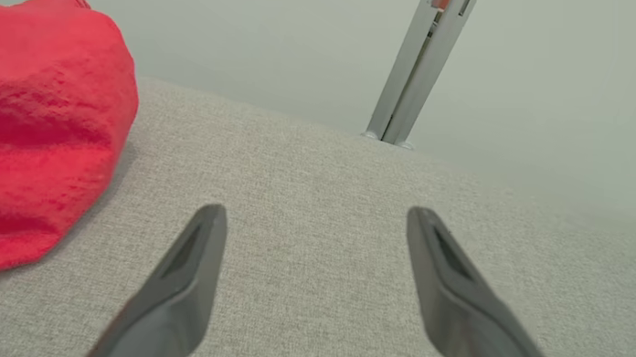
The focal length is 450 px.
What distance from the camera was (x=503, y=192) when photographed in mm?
446

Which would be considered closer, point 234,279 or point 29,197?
point 29,197

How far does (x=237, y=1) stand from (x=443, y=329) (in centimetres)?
67.7

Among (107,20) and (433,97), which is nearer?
(107,20)

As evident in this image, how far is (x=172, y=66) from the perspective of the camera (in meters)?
0.730

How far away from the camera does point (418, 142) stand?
0.805m

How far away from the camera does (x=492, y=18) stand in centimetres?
68.6

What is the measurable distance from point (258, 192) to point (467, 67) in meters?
0.535

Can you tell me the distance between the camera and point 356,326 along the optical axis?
246mm

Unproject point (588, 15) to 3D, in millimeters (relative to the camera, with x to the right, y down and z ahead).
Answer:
(404, -245, 680)

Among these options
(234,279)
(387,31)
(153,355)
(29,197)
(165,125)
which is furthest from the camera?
(387,31)

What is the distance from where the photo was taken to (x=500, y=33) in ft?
2.291

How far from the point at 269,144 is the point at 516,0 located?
0.500 metres

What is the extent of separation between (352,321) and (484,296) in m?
0.181

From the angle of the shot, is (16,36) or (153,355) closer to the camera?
(153,355)

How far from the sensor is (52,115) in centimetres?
22.7

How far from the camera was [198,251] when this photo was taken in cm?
8.6

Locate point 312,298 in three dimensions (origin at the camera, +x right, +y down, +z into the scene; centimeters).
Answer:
(-0.2, 6.8, 25.3)

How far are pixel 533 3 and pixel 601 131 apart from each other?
276 mm

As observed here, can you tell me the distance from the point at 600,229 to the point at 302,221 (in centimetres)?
32.8

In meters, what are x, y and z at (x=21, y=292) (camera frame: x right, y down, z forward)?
(-0.141, 0.054, 0.203)

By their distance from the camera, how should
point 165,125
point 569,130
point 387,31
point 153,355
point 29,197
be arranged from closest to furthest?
point 153,355 < point 29,197 < point 165,125 < point 387,31 < point 569,130

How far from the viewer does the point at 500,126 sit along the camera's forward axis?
78.5 centimetres
